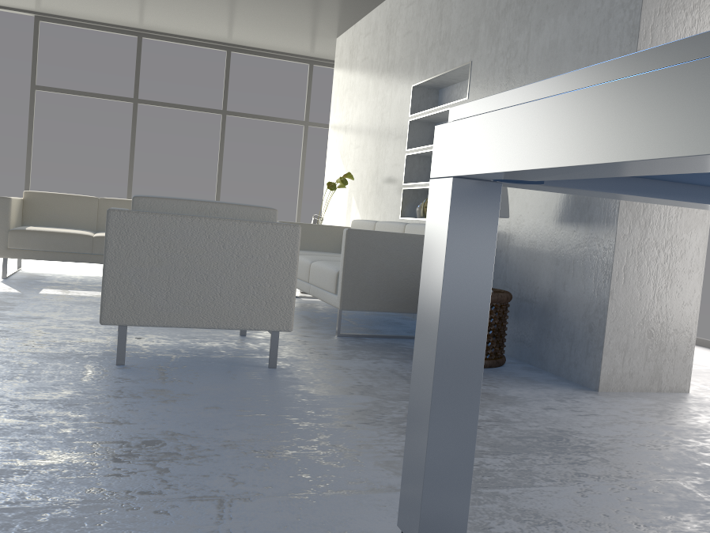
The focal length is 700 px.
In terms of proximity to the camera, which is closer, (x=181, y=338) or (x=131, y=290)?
(x=131, y=290)

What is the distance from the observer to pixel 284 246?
2.82m

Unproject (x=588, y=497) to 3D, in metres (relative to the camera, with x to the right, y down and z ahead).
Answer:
(0.57, 0.57, 1.72)

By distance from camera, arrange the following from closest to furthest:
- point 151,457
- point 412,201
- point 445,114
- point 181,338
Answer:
point 151,457 < point 181,338 < point 445,114 < point 412,201

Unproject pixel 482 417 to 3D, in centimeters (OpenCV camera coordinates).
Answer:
(44, 51, 239)

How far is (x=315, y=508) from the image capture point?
4.93 ft

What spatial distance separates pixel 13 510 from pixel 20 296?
10.6 ft

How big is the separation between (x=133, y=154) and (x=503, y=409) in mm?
6171

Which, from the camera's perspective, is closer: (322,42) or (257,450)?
(257,450)

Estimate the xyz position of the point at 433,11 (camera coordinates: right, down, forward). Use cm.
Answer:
(55, -178, 490)

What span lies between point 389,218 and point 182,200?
2868 millimetres

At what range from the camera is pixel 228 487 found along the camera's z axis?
158 centimetres

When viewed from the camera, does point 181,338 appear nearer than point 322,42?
Yes

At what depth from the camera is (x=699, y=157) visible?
0.74 meters

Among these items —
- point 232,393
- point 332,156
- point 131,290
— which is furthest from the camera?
point 332,156

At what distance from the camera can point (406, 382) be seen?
2.83 meters

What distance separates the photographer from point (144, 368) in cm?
267

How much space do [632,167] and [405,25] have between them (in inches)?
190

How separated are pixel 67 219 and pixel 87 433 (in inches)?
168

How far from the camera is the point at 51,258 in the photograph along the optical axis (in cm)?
514

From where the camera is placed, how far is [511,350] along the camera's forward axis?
12.0ft

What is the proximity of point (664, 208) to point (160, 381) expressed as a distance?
2.18 meters

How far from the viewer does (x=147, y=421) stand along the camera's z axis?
201 centimetres
